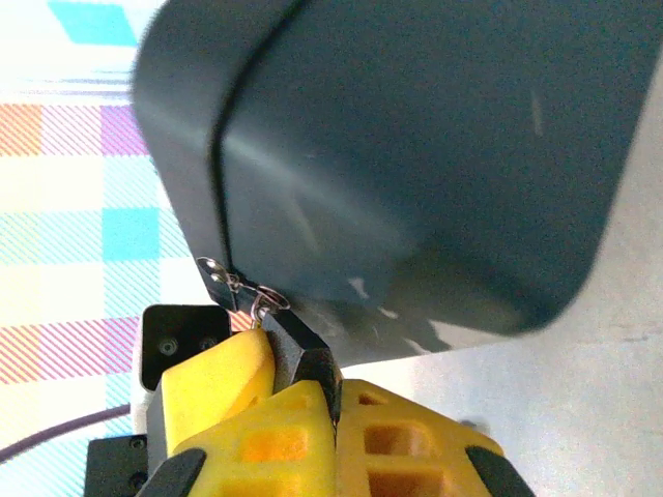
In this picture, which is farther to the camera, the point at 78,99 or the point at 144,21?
the point at 78,99

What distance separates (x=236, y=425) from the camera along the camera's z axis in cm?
7.0

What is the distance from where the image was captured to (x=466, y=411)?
0.739ft

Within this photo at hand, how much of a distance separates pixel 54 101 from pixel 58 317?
34.9 centimetres

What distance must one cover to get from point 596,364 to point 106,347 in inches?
26.07

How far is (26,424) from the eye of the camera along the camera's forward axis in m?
0.590

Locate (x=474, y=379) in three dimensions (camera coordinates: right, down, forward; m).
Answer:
(0.079, 0.069, 0.215)

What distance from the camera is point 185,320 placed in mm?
195

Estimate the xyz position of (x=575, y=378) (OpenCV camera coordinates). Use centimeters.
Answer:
(9.2, 4.8, 14.9)

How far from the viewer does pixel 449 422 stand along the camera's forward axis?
0.070 meters

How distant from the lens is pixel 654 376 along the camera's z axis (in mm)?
120

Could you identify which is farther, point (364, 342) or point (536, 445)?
point (536, 445)

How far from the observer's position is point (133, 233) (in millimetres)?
657

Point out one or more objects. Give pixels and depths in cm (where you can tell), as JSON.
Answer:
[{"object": "tin", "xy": [414, 135]}, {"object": "dark wedge", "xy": [303, 354], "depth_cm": 9.3}]

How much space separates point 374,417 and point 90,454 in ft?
0.408

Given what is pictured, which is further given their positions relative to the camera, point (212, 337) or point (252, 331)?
point (212, 337)

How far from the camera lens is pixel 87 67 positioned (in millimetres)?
652
